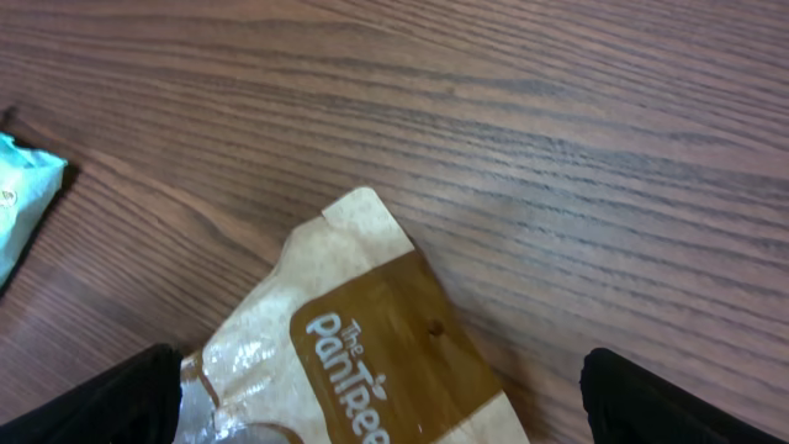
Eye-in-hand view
Question: Which vertical line of a 3x3 composition grid lies closer to the teal packet near <31, 168>: left or right?
(A) left (B) right
Answer: (A) left

Question: Going to the teal packet near <31, 168> and then back again, does the gripper move leftward first, in the camera's view?
(A) no (B) yes
Answer: (B) yes

